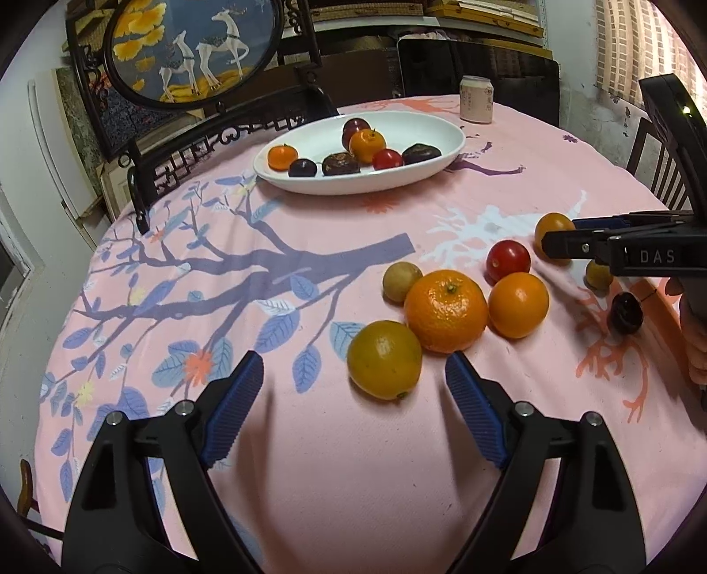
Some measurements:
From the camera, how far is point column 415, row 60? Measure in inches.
88.6
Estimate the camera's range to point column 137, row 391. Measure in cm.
13.9
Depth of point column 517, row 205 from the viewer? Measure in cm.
22.1
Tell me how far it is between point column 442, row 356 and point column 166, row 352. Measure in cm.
18.8
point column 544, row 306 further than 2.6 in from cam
yep
